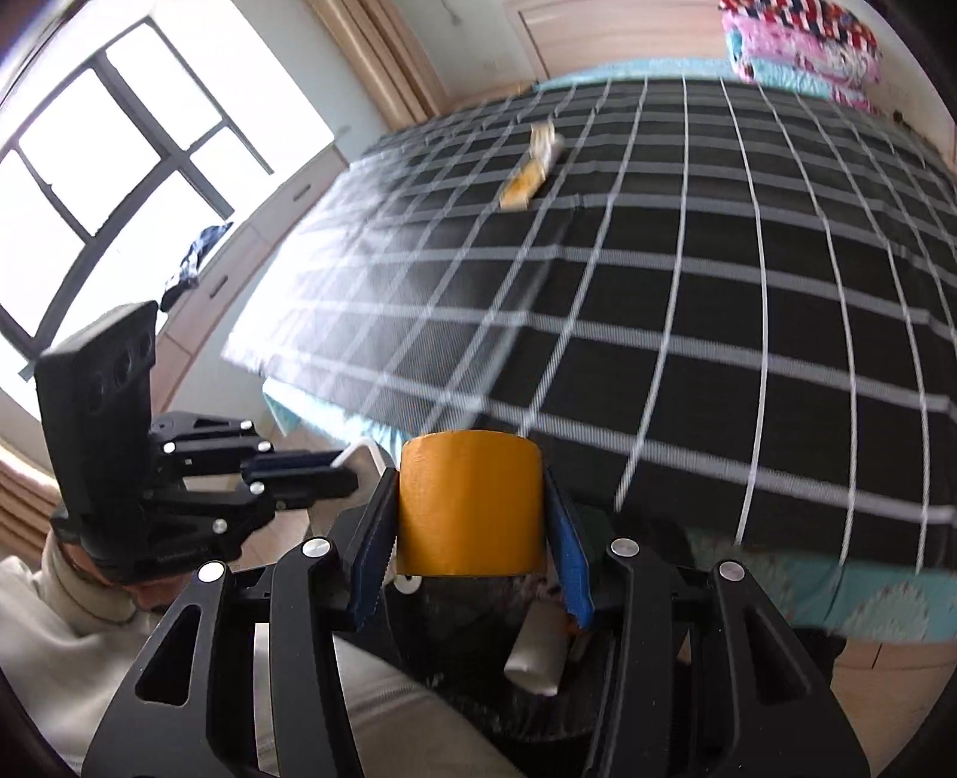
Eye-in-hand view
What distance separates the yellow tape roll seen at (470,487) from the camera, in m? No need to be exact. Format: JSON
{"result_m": 0.10}

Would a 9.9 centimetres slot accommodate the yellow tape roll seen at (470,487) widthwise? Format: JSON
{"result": true}

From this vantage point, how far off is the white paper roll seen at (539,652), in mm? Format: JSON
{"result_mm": 276}

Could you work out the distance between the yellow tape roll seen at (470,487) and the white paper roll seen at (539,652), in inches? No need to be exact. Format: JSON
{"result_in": 11}

